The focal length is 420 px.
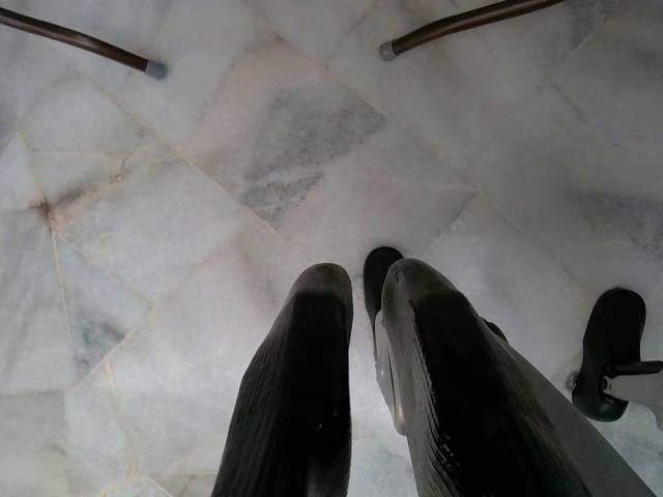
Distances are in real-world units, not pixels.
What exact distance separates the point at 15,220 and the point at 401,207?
2.211 feet

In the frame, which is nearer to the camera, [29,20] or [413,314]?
[413,314]

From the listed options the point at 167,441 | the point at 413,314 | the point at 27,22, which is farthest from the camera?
the point at 167,441

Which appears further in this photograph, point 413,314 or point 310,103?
point 310,103

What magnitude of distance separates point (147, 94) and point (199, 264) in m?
0.303

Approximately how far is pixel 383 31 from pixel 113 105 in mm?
472

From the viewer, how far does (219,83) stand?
2.264ft

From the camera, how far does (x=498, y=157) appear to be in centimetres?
64.6

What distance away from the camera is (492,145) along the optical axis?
647 mm

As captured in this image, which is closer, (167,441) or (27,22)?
(27,22)

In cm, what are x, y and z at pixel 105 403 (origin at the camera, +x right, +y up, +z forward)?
(-39.5, -27.1, 71.2)

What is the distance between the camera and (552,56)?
641 mm

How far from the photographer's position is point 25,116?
730mm

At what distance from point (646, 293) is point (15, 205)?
1.053m

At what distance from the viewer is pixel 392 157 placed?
0.660 metres

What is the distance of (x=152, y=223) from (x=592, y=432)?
0.728 meters

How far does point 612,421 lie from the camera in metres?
0.611

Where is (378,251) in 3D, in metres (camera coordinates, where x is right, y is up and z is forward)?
(0.070, -0.007, 0.658)

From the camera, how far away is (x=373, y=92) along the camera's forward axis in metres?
0.662

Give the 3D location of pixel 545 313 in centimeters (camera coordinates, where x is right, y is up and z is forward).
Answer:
(32.6, -10.4, 63.9)

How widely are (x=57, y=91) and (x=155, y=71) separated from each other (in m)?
0.187

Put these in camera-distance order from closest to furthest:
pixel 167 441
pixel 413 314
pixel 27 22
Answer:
pixel 413 314 → pixel 27 22 → pixel 167 441

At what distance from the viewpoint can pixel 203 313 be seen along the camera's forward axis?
2.274 ft
